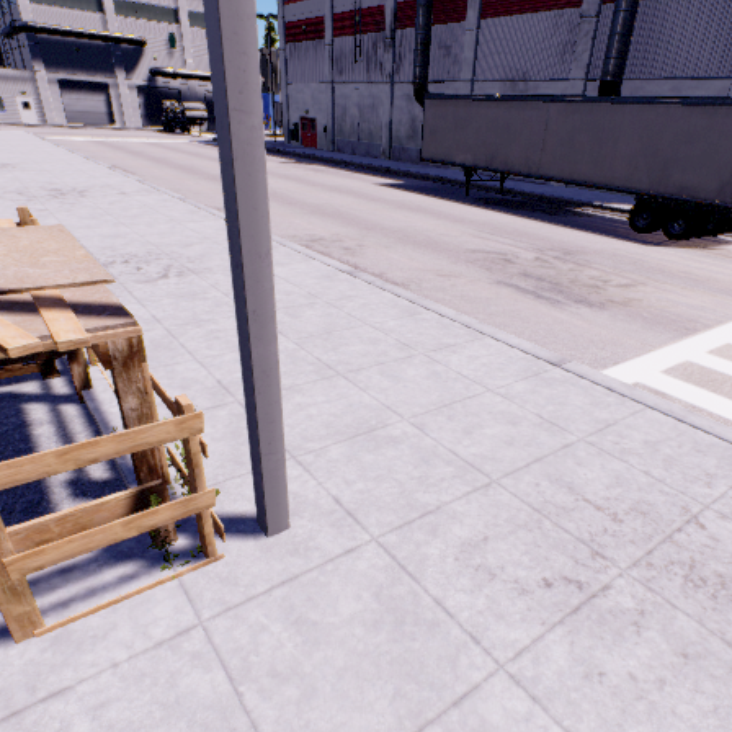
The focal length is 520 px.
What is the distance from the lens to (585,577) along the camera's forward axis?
11.0 feet

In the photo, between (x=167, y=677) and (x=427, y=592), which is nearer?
(x=167, y=677)

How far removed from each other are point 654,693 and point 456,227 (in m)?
15.8

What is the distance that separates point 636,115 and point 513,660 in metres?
19.2

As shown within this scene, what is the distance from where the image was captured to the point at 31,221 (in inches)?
306

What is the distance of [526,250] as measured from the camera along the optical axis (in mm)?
14310

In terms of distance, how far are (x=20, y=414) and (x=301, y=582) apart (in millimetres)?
3868

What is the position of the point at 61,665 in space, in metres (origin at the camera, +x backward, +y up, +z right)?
(-2.82, -1.62, -1.63)

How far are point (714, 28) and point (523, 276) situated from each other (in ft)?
60.9

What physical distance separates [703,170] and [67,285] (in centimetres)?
1800

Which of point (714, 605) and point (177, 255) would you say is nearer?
point (714, 605)

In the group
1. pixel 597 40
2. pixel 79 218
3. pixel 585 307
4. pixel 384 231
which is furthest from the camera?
pixel 597 40

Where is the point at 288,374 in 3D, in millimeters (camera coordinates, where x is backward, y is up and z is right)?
(-6190, -129, -880)

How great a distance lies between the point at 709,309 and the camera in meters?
9.97

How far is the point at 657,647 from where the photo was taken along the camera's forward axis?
2.86 m

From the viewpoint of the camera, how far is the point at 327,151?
4590 cm

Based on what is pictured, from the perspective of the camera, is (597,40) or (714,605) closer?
(714,605)

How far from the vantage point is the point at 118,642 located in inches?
116

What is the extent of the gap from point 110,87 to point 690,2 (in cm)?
6323

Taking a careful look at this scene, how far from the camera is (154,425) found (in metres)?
2.94

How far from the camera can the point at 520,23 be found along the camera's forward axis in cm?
2905

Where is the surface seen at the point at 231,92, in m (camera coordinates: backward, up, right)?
(-2.61, 1.26, -0.61)

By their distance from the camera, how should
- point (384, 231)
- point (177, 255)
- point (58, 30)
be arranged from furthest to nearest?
point (58, 30), point (384, 231), point (177, 255)
